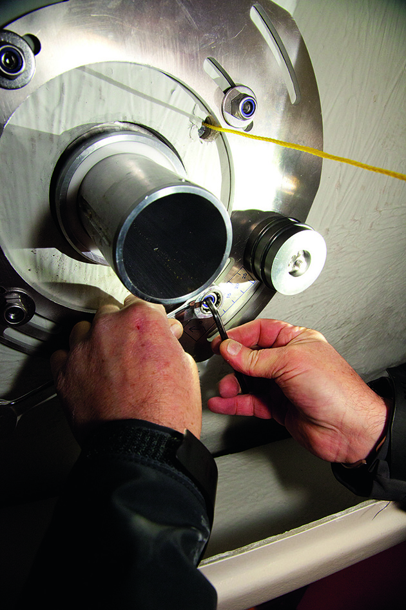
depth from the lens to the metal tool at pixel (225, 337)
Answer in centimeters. About 41.1 centimeters
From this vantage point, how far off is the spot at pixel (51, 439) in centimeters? About 43.3 centimeters
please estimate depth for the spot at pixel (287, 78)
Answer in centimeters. About 34.4 centimeters
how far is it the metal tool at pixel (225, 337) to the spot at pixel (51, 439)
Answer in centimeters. About 20.2 centimeters
